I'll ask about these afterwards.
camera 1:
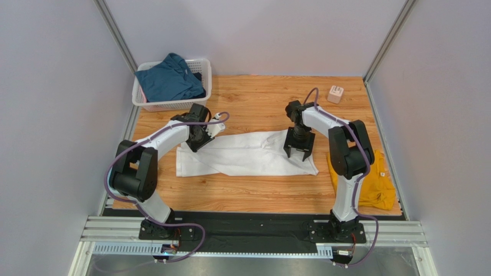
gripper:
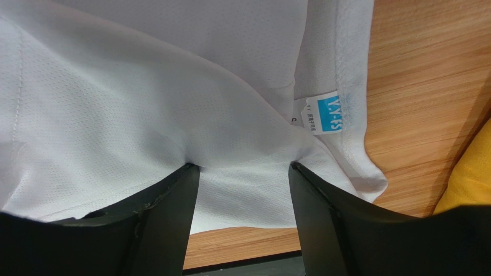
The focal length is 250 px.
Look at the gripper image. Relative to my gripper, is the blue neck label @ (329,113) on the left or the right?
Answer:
right
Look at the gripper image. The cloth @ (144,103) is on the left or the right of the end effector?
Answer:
left
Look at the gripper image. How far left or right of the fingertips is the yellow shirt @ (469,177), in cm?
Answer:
14.8 centimetres right
